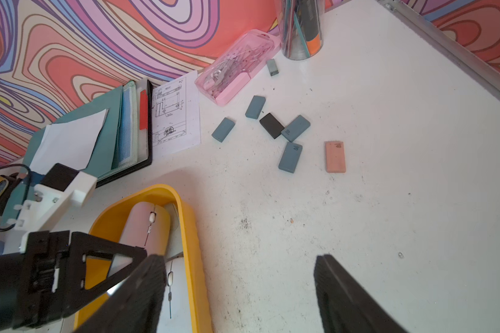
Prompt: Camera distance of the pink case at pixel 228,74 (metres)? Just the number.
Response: 0.460

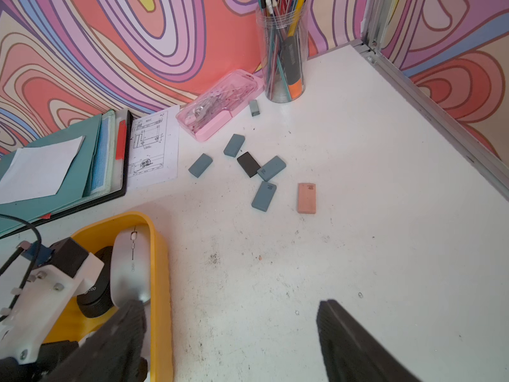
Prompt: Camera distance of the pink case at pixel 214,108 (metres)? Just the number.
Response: 0.481

